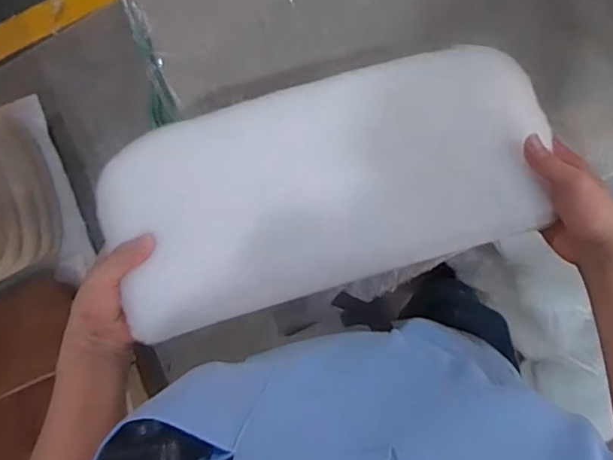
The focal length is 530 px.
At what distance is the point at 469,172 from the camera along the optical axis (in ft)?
1.72

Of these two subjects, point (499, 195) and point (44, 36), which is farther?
point (44, 36)

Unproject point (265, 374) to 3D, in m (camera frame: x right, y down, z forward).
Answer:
(-0.026, 0.092, 0.352)

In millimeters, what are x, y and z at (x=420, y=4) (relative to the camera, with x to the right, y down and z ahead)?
(158, -312, 712)

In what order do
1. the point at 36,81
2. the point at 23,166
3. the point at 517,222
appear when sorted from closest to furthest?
1. the point at 517,222
2. the point at 23,166
3. the point at 36,81

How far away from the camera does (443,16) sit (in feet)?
2.32

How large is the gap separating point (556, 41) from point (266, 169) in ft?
1.40

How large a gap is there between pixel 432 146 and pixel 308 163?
0.13 meters

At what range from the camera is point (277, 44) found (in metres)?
0.73

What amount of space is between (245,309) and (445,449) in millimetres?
308

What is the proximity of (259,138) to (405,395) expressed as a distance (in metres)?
0.30

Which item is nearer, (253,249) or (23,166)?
(253,249)

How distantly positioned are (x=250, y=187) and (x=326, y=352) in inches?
8.05

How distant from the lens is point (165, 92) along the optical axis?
0.79 meters

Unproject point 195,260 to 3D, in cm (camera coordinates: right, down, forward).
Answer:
(-11.1, 2.9, 54.3)

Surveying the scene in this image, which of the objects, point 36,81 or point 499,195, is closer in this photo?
point 499,195

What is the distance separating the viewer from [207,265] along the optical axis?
21.43 inches

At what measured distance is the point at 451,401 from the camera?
32.2 cm

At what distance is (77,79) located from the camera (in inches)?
64.71

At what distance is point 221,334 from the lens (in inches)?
27.54

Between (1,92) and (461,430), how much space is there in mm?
1707

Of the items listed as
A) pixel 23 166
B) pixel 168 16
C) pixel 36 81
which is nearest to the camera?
pixel 168 16

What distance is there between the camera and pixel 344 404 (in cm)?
31.4
